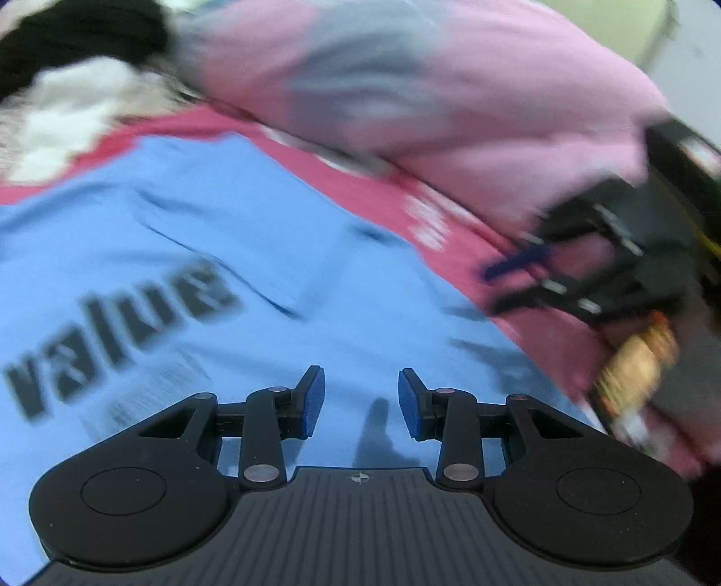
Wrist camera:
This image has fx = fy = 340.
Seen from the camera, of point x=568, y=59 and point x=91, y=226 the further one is point x=568, y=59.
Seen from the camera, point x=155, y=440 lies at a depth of 6.6 cm.
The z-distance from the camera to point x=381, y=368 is 20.8 cm.
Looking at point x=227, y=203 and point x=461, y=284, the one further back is point x=461, y=284.
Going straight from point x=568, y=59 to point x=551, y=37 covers 3.1 cm.
